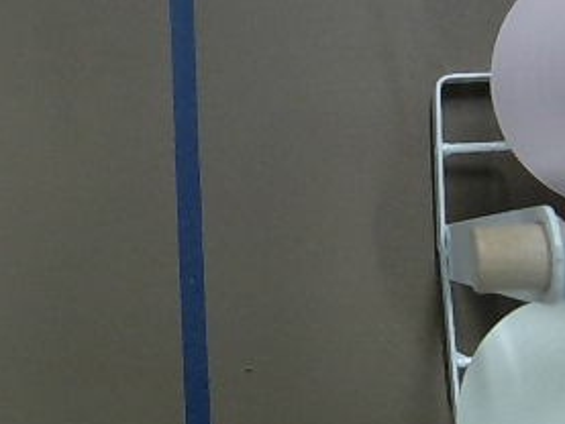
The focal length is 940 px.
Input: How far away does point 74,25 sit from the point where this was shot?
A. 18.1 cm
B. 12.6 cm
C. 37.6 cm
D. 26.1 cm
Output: C
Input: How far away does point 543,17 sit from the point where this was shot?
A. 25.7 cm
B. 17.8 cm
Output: A
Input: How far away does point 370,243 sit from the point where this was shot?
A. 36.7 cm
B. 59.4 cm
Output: A
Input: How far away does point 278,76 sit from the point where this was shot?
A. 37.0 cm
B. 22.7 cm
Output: A
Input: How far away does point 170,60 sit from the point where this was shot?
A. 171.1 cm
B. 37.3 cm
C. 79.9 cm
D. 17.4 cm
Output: B
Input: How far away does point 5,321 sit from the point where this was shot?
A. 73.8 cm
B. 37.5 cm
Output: B
